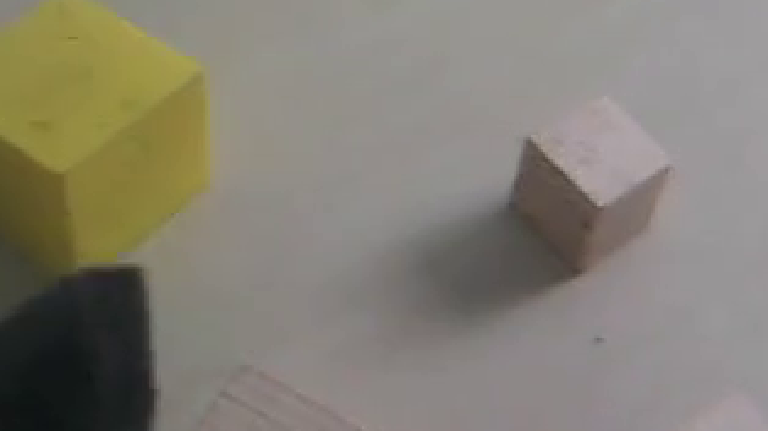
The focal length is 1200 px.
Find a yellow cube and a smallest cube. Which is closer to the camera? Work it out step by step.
Yellow cube: pixel (67, 126), depth ~ 36.7 cm
Smallest cube: pixel (593, 175), depth ~ 42.0 cm
Comparison: 36.7 < 42.0
Closer to the camera: yellow cube
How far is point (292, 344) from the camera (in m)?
0.397
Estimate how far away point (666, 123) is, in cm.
50.0
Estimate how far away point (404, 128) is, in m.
0.473
